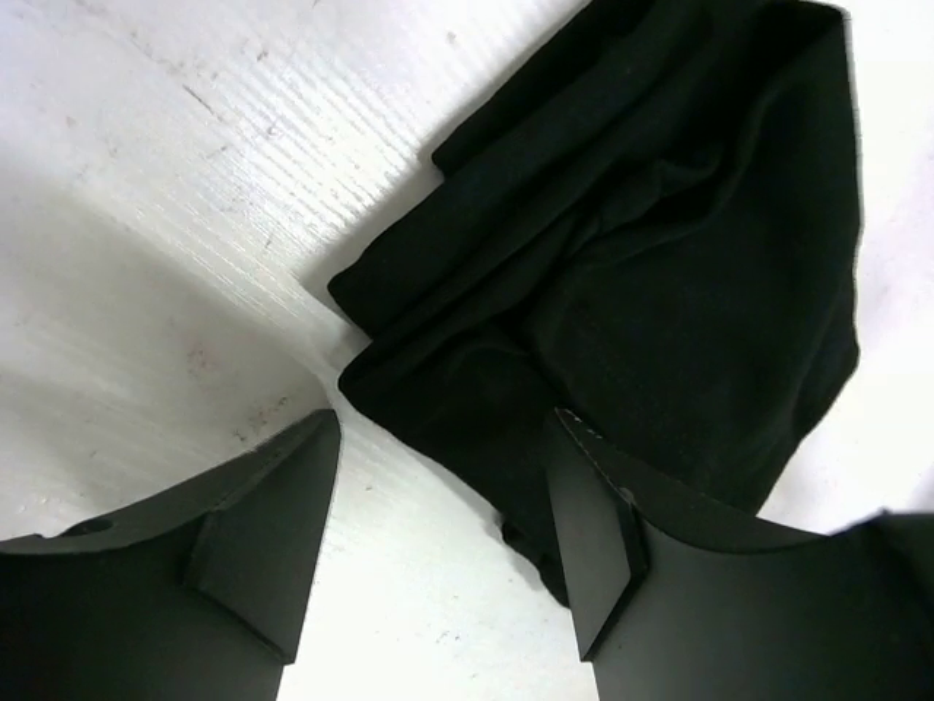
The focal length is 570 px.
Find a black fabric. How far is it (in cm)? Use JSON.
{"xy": [628, 256], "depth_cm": 17.1}
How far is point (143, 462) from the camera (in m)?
0.132
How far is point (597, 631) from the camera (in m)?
0.096
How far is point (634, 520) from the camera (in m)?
0.077
